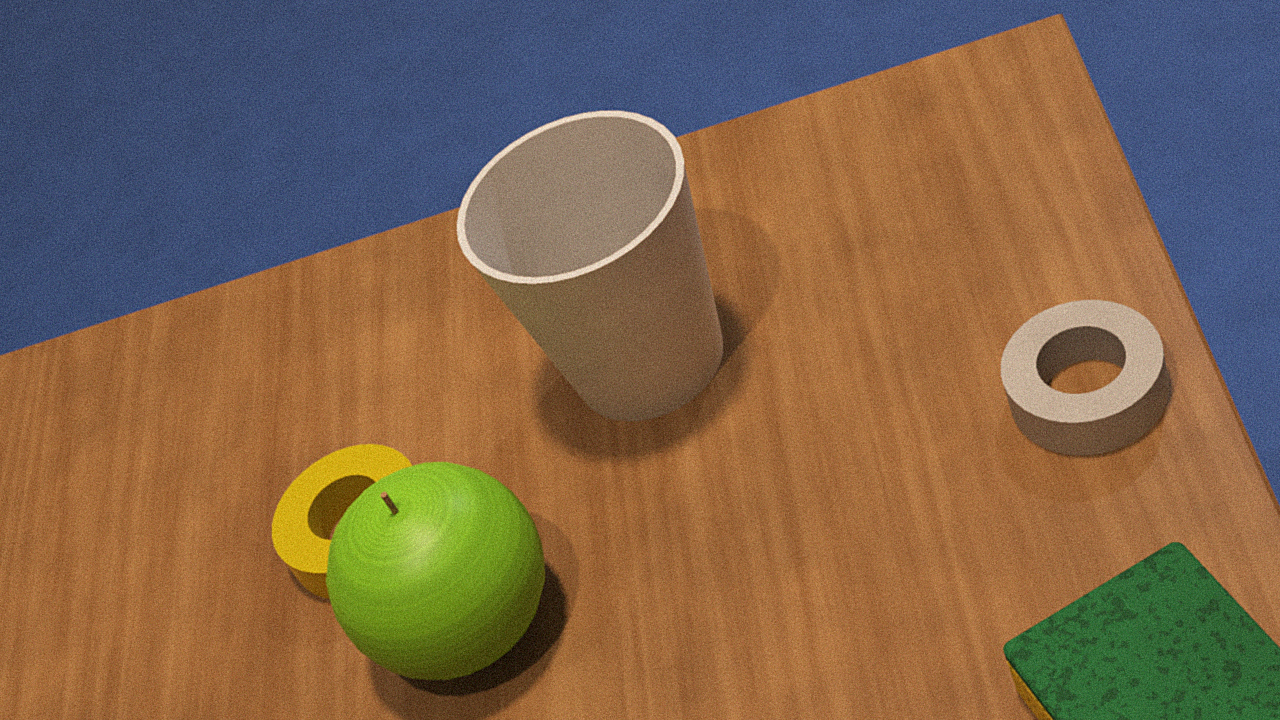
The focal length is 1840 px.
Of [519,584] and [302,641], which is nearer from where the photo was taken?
[519,584]

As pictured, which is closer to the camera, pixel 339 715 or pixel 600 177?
pixel 339 715

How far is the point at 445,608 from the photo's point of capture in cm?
63.6

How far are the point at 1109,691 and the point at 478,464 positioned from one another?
28.7cm

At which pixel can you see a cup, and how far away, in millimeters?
[577, 217], 747 millimeters

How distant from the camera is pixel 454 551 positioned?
63.7cm

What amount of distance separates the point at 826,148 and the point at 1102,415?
216 mm

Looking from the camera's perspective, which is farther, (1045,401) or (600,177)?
(600,177)

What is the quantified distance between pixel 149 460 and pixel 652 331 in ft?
0.85

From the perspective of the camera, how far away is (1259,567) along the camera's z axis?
0.61 meters

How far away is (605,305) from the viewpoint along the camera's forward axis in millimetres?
677

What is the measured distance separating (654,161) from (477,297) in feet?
0.46

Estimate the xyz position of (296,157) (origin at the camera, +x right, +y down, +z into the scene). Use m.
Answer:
(-0.463, -0.273, 2.482)

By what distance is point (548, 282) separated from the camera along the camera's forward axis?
2.177 ft

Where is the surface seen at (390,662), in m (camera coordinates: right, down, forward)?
(-0.088, 0.107, 0.652)

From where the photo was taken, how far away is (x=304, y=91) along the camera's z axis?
2580mm

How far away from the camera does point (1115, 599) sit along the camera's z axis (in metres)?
0.59

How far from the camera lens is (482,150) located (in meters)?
2.36
